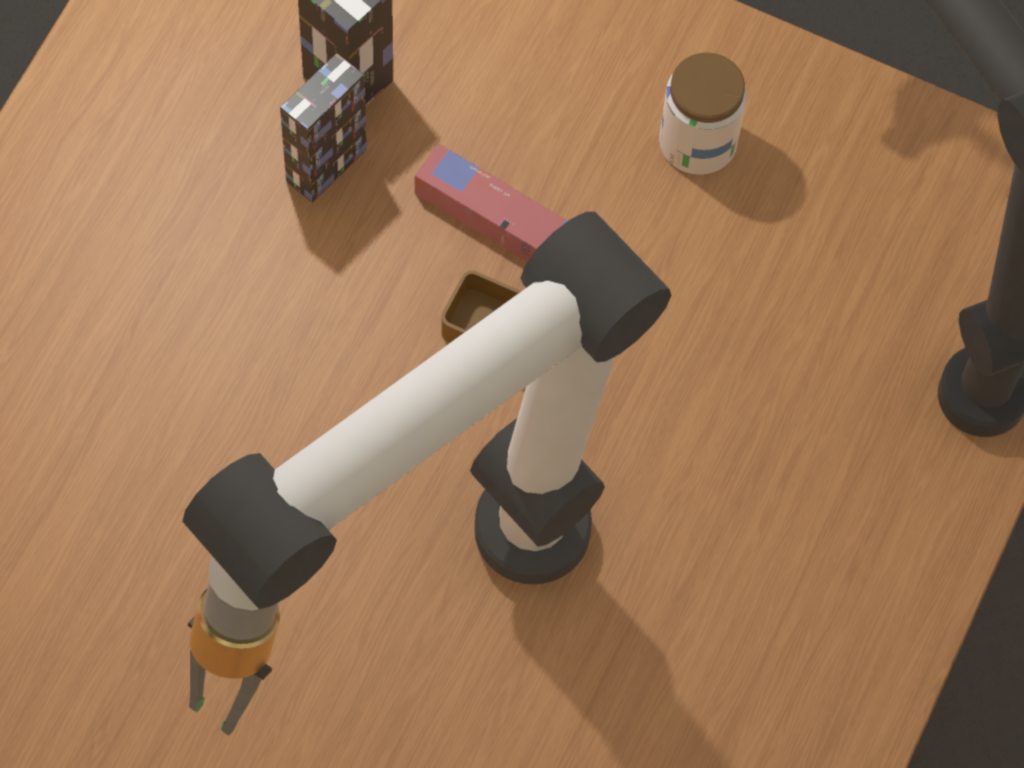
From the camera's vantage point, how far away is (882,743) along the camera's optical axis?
3.115 meters

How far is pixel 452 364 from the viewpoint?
2.681 meters

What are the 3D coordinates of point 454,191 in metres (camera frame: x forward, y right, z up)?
(3.296, -0.060, 0.201)

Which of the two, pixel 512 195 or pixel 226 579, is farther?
pixel 512 195

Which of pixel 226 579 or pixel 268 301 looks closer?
pixel 226 579

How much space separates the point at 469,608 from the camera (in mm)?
3159

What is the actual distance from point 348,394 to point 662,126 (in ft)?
1.445

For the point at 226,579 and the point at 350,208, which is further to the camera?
the point at 350,208

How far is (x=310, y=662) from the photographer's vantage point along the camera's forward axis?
10.274 feet

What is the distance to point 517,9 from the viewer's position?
135.20 inches

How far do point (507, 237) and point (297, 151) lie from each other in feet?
0.777

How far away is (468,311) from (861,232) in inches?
16.81

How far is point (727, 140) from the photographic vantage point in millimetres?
3300

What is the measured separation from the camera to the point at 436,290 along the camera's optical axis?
3.297 metres

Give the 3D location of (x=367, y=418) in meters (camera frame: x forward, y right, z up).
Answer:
(2.670, -0.122, -0.029)

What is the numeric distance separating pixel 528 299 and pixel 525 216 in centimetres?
59.3

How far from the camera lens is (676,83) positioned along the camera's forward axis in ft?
10.685
